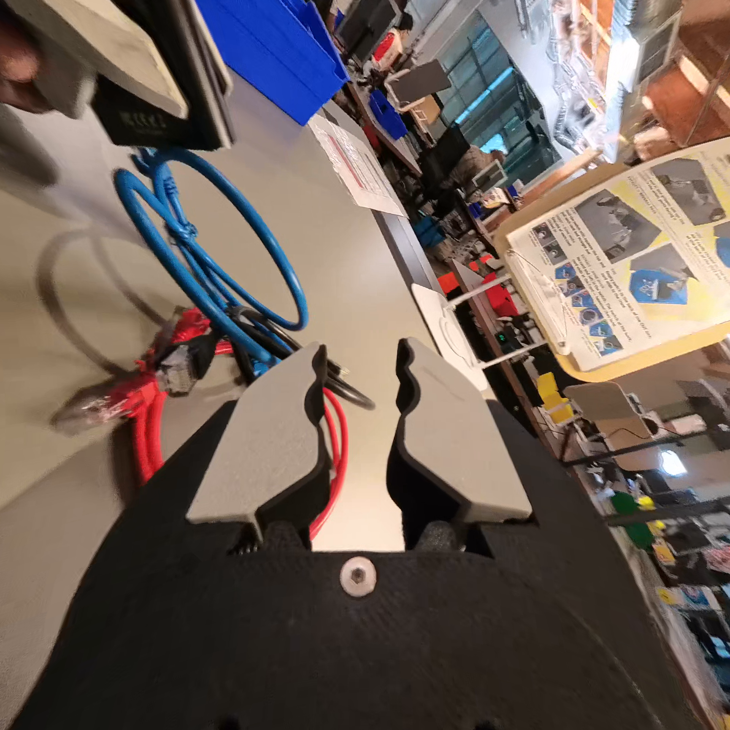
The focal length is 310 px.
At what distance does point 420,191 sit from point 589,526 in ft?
15.677

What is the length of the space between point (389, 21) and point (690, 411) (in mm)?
5709

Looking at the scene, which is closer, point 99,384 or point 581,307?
point 99,384

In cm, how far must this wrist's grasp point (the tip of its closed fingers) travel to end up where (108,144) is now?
26.0

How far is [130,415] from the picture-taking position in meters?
0.158

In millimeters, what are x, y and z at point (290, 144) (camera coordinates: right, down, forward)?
(-112, -331, 459)

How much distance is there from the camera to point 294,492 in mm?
67

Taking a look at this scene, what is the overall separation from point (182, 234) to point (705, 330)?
0.665 m

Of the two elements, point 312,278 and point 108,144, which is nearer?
point 108,144

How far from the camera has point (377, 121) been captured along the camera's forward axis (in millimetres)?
2186

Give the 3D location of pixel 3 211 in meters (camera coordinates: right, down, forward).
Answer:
(-0.192, -0.082, 0.163)

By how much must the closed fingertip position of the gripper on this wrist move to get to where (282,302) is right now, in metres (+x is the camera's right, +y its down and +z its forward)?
(-0.078, -0.051, 0.149)

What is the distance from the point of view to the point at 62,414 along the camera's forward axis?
145 millimetres

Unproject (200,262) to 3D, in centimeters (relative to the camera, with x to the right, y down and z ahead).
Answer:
(-10.8, -6.7, 20.1)

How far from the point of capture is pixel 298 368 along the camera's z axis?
10.8 centimetres

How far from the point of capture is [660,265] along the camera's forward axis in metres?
0.478

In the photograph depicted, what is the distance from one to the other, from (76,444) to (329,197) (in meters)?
0.460

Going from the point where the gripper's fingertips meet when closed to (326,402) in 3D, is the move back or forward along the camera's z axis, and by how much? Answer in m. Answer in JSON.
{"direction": "forward", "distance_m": 0.135}

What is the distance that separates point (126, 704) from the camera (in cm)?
3.8

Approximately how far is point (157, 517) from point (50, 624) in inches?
4.59

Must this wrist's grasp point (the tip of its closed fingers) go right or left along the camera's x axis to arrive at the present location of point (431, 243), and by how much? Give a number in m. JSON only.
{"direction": "right", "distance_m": 0.904}

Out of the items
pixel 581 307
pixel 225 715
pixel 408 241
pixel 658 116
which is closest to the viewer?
pixel 225 715

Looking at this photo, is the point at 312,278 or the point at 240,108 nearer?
the point at 312,278

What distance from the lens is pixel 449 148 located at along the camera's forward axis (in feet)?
11.696

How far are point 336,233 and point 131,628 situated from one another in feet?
1.513

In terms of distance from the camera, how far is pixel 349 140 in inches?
27.06

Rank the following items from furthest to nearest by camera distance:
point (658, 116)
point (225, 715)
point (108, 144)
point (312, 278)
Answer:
1. point (658, 116)
2. point (312, 278)
3. point (108, 144)
4. point (225, 715)
